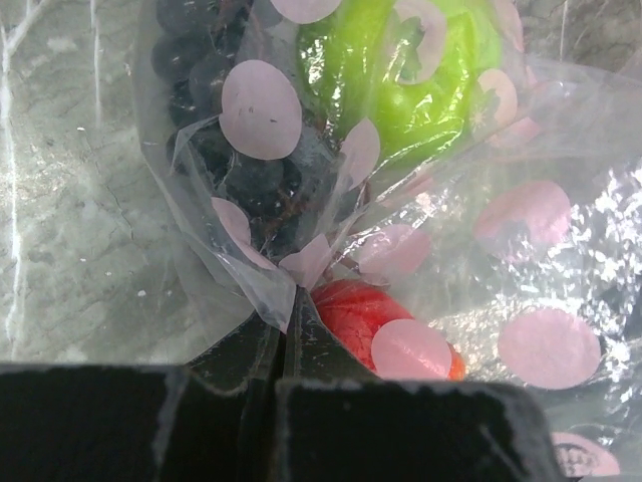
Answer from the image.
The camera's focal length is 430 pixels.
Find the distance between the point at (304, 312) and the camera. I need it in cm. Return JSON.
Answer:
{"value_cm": 11.4}
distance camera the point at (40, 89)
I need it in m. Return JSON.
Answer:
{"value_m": 0.155}
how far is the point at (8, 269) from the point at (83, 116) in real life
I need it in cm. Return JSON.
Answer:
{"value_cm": 6.3}
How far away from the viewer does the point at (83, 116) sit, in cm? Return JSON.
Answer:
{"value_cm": 16.2}
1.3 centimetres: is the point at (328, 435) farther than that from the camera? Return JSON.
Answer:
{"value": true}
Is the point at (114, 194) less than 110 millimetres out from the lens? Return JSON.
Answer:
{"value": false}
